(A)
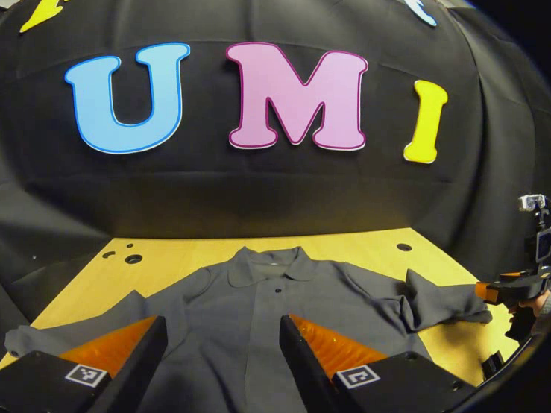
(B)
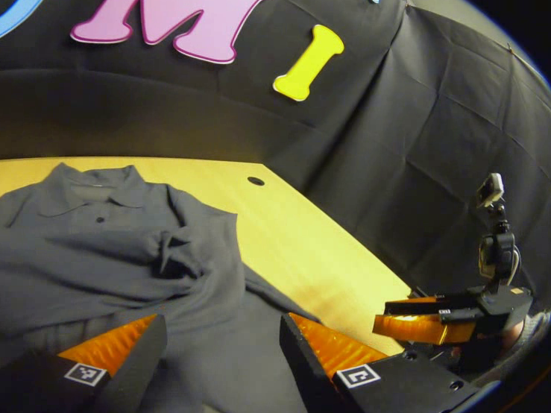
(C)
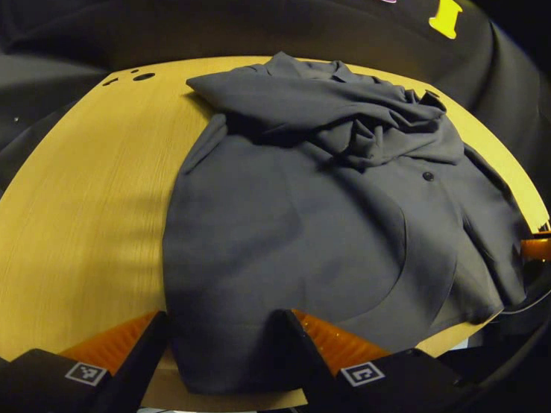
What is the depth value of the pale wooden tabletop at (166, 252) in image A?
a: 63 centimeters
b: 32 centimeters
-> a: 63 centimeters
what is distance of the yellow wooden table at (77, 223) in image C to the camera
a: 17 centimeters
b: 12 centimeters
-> a: 17 centimeters
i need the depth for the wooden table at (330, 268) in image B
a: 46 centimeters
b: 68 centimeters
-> a: 46 centimeters
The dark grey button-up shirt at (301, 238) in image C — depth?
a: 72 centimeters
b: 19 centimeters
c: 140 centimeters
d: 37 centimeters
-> b: 19 centimeters
